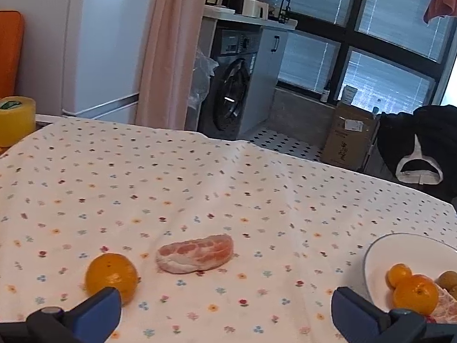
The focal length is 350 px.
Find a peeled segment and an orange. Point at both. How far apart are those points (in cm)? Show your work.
Peeled segment: pixel (195, 255), depth ≈ 28.4 cm
Orange: pixel (112, 277), depth ≈ 23.0 cm
Difference across the image ≈ 5.4 cm
Depth difference = 28.4 - 23.0 = 5.4 cm
Straight-line distance = √(difference across the image² + depth difference²) = √(5.4² + 5.4²) = 7.6 cm
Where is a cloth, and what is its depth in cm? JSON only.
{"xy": [137, 195], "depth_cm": 37.0}
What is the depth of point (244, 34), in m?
1.740
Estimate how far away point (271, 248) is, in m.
0.339
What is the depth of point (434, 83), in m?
2.269
